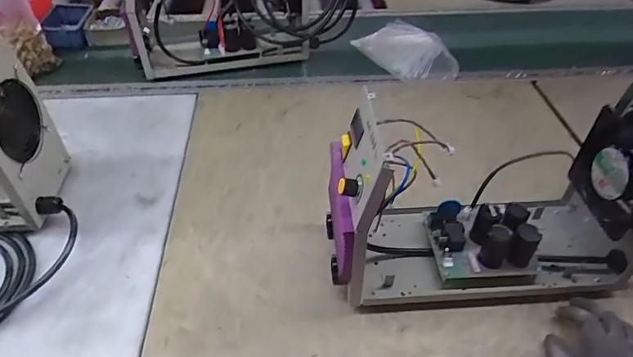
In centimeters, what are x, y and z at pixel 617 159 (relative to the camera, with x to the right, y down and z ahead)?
(35.3, -2.3, 53.4)

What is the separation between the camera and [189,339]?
54.5 cm

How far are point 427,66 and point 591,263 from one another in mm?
578

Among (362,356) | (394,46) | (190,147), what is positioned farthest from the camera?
(394,46)

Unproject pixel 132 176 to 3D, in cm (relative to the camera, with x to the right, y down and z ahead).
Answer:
(-30.3, -0.3, 74.7)

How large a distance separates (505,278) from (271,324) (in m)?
0.303

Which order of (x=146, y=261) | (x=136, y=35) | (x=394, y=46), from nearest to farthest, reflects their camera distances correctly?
(x=146, y=261), (x=136, y=35), (x=394, y=46)

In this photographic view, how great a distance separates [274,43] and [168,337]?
0.686 m

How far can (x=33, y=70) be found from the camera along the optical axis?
96.4 cm

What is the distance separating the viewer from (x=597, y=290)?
0.576m

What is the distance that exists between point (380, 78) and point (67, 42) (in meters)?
0.725

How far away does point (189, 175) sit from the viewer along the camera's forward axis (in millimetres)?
763

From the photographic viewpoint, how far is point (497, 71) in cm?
105.3

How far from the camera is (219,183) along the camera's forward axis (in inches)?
29.90

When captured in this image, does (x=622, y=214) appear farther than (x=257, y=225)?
No

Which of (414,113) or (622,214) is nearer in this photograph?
(622,214)

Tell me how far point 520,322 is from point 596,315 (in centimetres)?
8.3

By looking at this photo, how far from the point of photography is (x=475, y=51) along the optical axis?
43.55 inches

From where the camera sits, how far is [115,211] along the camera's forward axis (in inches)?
27.54

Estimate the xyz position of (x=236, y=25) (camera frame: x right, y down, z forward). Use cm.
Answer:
(-17.6, -33.6, 100.2)

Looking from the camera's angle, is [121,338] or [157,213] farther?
[157,213]

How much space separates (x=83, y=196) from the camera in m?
0.712

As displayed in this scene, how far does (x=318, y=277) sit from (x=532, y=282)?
0.913 ft
